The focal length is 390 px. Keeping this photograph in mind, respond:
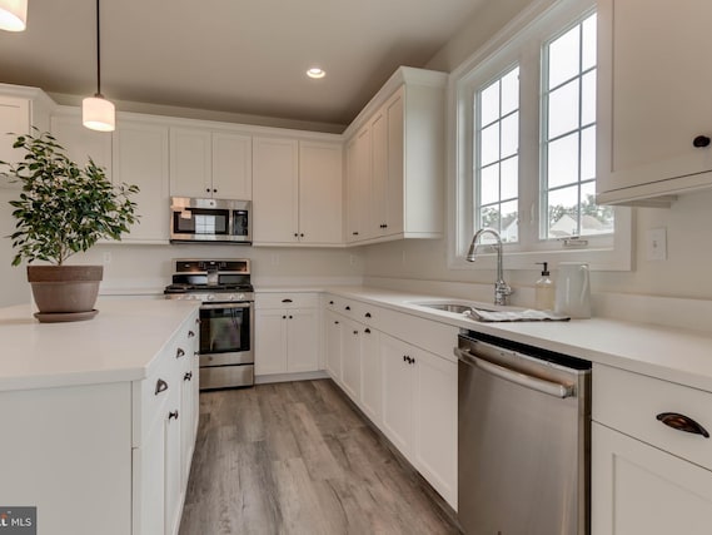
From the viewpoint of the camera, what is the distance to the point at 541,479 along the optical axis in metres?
1.16

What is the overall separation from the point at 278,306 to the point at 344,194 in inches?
54.1

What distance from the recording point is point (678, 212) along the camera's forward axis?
1394 millimetres

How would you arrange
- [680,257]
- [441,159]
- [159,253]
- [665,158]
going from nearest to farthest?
[665,158], [680,257], [441,159], [159,253]

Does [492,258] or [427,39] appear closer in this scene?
[492,258]

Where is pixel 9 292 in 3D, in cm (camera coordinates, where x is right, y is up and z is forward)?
(-316, -23, 353)

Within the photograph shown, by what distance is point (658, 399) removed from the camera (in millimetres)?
862

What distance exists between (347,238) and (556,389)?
318 centimetres

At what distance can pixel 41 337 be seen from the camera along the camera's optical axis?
1.16 metres

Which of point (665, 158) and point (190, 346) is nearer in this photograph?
point (665, 158)

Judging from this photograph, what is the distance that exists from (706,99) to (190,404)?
7.71ft

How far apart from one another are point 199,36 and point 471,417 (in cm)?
297

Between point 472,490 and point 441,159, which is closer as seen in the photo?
point 472,490

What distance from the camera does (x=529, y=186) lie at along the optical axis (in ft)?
7.01

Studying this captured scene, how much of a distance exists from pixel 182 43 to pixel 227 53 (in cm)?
32

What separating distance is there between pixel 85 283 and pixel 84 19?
7.12 ft

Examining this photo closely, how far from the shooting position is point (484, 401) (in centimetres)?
142

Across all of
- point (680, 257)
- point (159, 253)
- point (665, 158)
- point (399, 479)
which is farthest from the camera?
point (159, 253)

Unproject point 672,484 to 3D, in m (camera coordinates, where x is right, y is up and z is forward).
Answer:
(0.67, -0.46, 0.84)

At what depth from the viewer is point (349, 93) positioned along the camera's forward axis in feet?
12.1

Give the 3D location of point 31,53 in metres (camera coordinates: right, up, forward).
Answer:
(-2.49, 1.65, 2.99)

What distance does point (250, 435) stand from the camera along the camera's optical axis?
2562mm

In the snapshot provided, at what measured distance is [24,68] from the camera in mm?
3223
